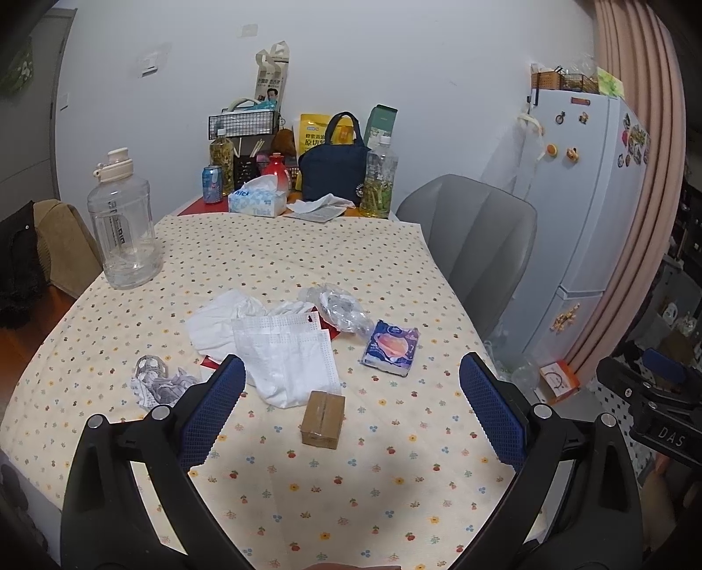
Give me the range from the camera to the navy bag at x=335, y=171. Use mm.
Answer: 744 millimetres
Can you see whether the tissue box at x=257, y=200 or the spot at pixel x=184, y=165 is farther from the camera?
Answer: the spot at pixel x=184, y=165
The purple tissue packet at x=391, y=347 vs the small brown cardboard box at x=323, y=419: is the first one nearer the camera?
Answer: no
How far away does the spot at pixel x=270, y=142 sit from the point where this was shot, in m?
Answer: 0.896 metres
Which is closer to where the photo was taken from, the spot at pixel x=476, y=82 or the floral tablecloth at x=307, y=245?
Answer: the floral tablecloth at x=307, y=245
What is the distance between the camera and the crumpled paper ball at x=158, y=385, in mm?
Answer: 167 millimetres
